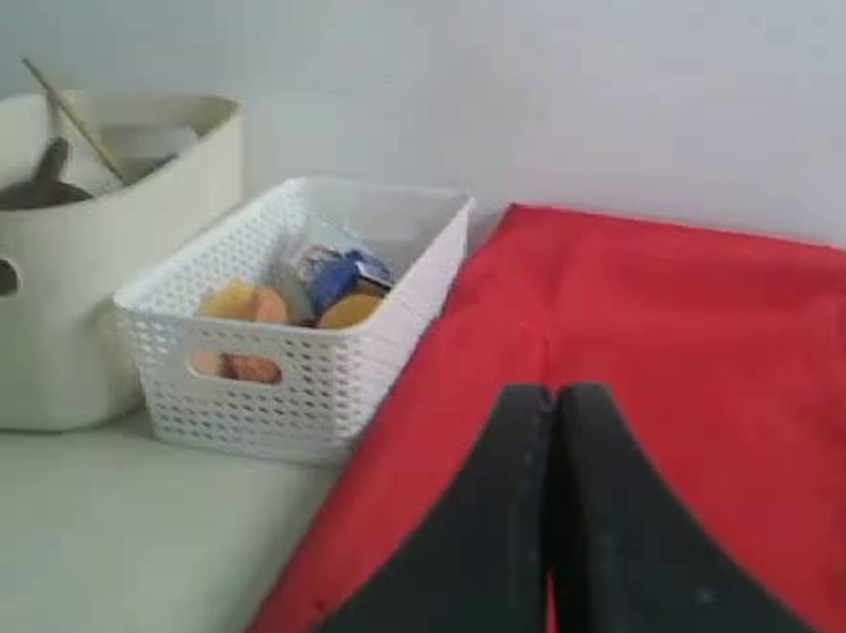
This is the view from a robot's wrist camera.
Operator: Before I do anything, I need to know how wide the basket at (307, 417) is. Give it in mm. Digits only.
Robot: 171
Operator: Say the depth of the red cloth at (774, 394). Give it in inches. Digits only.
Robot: 22.6
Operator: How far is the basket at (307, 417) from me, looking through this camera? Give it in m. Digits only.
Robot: 0.506
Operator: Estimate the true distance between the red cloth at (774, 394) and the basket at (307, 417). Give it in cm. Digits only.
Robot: 27.4
